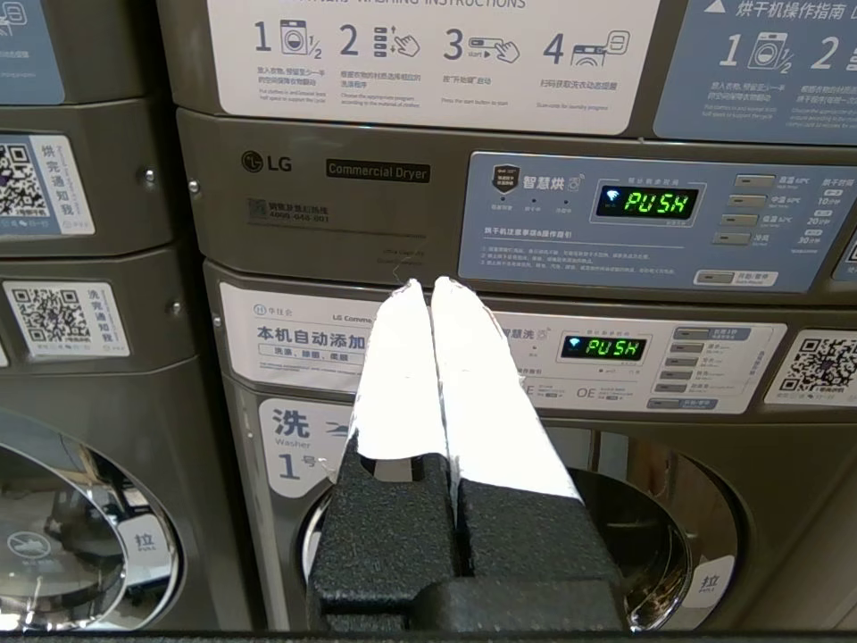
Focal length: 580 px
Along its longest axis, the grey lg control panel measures 0.283 metres.
